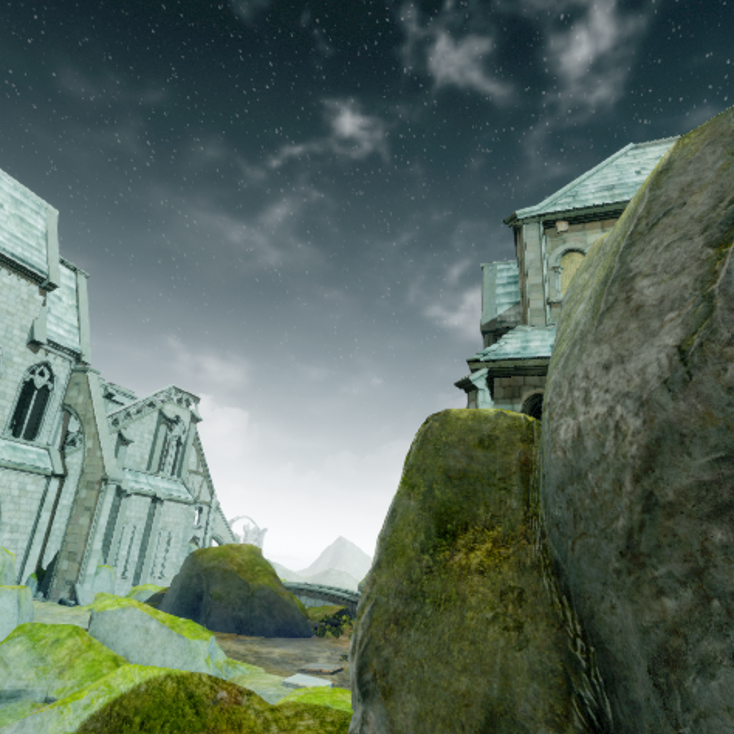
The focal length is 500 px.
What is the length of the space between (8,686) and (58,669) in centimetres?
104

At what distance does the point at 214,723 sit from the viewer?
3.88 m

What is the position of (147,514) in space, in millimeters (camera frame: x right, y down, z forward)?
(-14573, 9751, 31778)

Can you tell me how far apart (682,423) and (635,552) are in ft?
1.43

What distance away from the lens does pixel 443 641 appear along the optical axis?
1931 millimetres

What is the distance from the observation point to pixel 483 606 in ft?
6.61

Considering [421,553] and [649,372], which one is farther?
[421,553]

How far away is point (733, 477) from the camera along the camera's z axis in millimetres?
1461

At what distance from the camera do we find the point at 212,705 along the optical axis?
4.05 metres

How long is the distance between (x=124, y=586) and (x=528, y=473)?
112 feet

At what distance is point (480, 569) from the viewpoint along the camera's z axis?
2.17 m

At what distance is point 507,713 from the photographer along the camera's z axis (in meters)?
1.71

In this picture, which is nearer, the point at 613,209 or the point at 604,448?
the point at 604,448

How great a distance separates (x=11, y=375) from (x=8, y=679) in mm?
17344

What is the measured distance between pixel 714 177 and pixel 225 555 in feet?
78.9

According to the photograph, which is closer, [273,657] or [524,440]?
[524,440]

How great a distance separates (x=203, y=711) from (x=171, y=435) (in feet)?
113

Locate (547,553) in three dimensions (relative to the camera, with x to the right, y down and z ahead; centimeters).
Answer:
(73, 76, 212)

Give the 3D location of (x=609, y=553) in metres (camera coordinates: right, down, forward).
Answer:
(0.81, 0.63, 1.76)

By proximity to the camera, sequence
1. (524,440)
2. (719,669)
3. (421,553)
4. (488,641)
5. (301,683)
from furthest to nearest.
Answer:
(301,683)
(524,440)
(421,553)
(488,641)
(719,669)

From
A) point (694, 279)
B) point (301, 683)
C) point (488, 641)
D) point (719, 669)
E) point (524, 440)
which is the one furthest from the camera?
point (301, 683)

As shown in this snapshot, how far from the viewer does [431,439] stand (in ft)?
9.69

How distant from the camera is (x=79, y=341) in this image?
91.1ft
